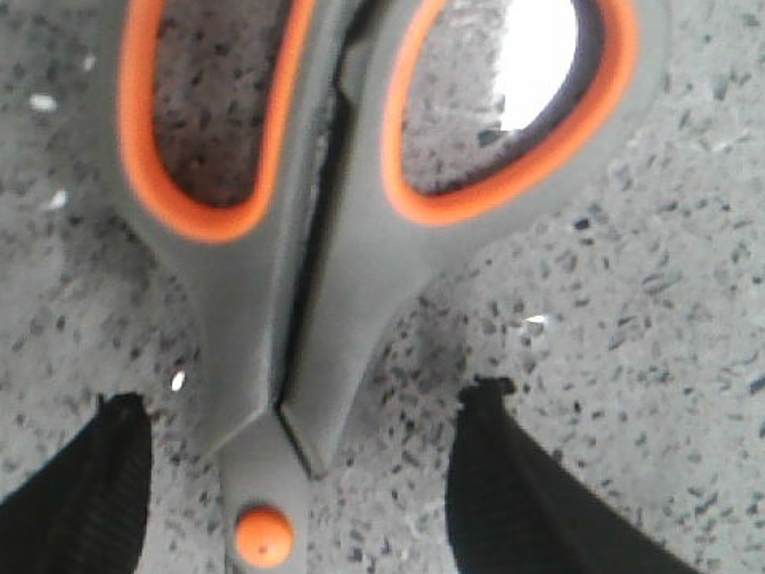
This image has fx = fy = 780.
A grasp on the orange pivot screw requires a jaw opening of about 10 mm.
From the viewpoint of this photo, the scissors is 126 mm away.
